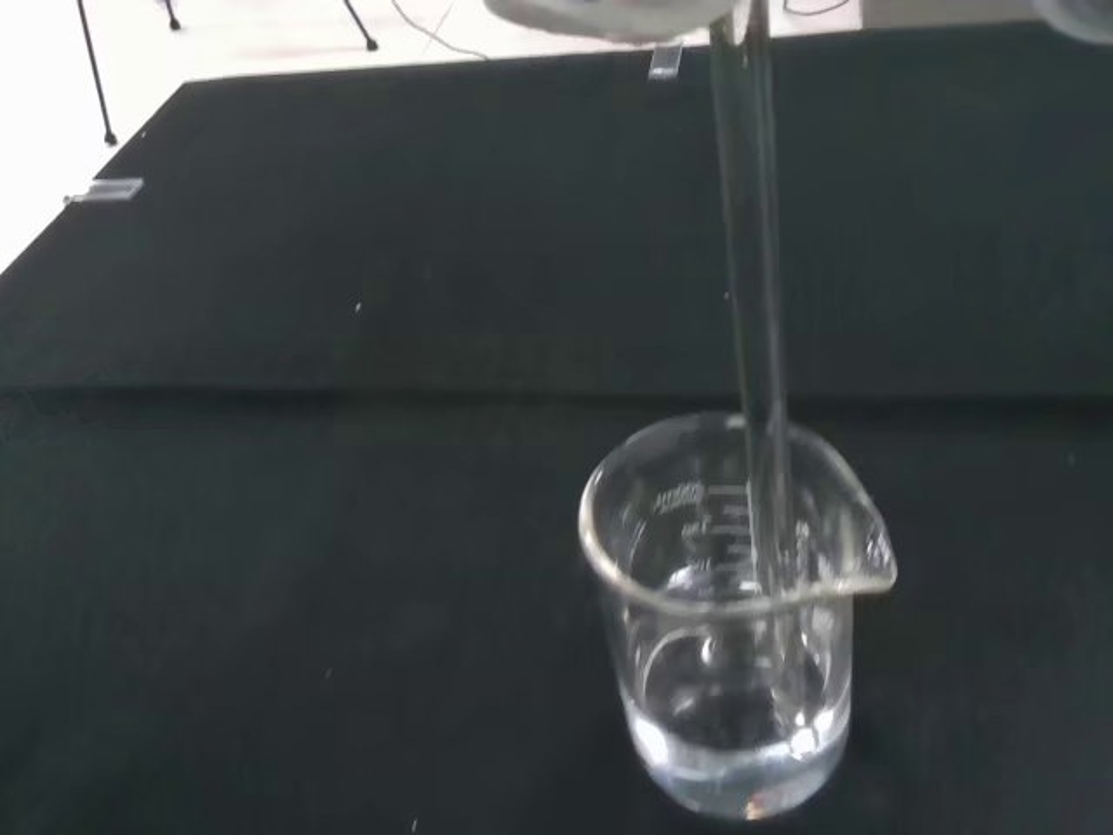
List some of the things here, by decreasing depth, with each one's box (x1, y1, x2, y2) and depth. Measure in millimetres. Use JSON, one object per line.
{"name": "clear tape piece", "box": [649, 43, 683, 82], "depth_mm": 666}
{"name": "clear tape piece", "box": [64, 177, 144, 204], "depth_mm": 644}
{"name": "clear glass beaker", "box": [579, 414, 896, 819], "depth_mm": 259}

